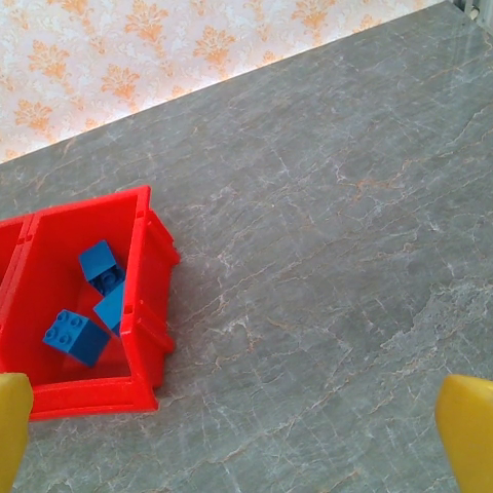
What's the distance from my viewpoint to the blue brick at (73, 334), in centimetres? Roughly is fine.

Around 33 centimetres.

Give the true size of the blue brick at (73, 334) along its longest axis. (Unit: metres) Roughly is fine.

My estimate is 0.05 metres.

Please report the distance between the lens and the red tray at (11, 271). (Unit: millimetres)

343 millimetres, roughly.

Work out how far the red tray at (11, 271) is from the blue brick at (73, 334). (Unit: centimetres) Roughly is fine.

Estimated: 8 centimetres.

